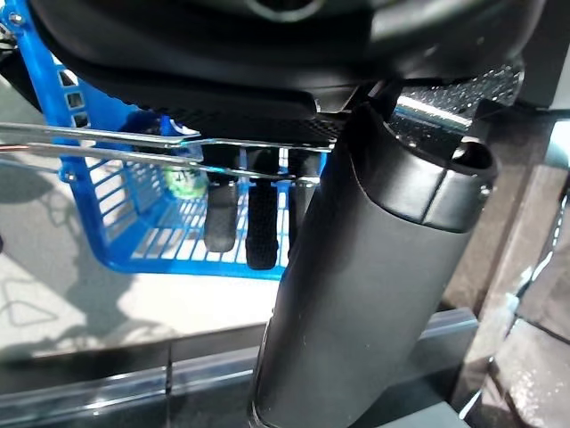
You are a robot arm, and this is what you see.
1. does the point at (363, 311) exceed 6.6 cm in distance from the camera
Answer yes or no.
yes
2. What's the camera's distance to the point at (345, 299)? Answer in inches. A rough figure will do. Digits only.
4
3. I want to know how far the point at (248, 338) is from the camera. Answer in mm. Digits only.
671
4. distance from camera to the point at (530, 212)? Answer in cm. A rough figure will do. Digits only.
75
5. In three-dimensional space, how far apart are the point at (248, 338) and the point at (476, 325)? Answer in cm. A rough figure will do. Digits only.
63
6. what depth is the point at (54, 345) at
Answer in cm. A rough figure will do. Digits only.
56
